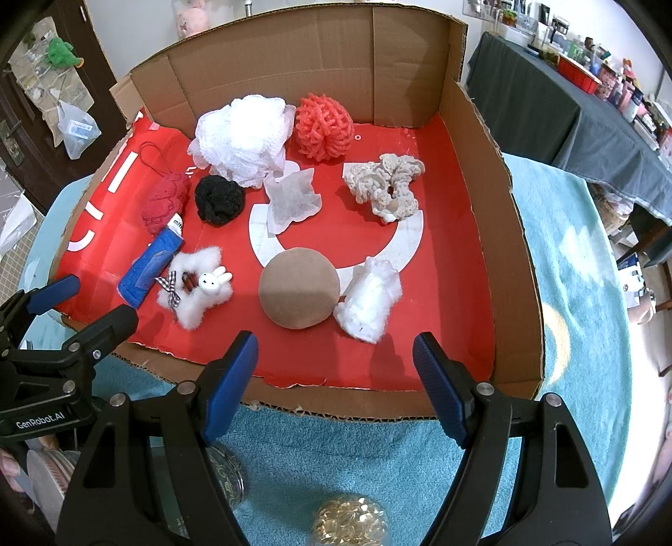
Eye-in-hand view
Q1. What distance is there between the brown round sponge located at column 299, row 285 and the cardboard box located at column 390, row 63 (cm)?
A1. They're about 21.4cm apart.

Q2. How wide is the brown round sponge located at column 299, row 285, for grasping purposes (cm)?
A2. 5.3cm wide.

